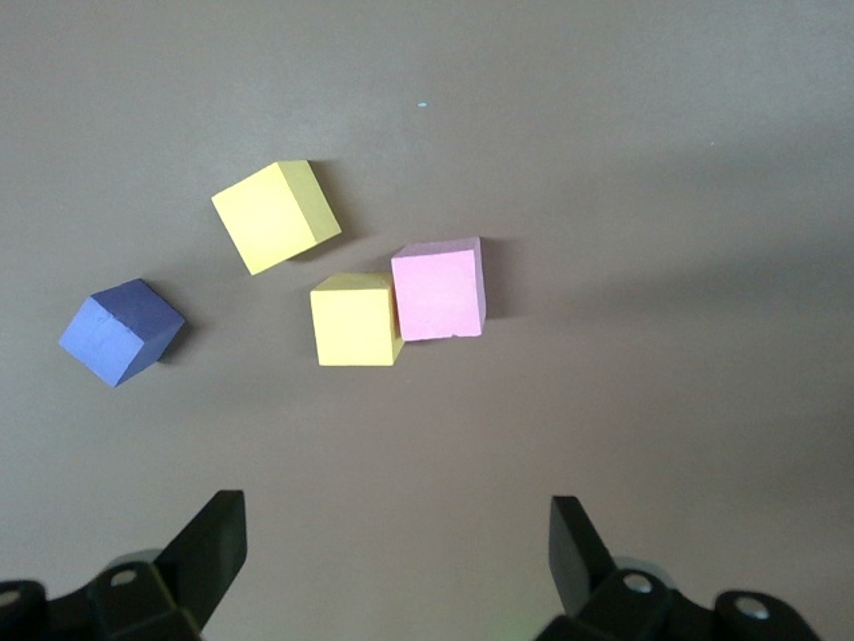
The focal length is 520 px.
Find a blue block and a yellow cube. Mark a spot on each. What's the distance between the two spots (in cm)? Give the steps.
Blue block: at (126, 326), depth ≈ 42.2 cm
Yellow cube: at (276, 214), depth ≈ 37.2 cm
Gap in the image plane ≈ 16.1 cm
Depth gap = 42.2 − 37.2 = 5.0 cm
Straight-line distance = √(gap in the image plane² + depth gap²) = √(16.1² + 5.0²) = 16.9 cm
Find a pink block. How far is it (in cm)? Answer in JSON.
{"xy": [441, 294], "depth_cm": 37.4}
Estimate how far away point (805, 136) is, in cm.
36.3
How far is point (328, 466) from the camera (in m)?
0.507
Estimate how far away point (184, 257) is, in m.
0.459
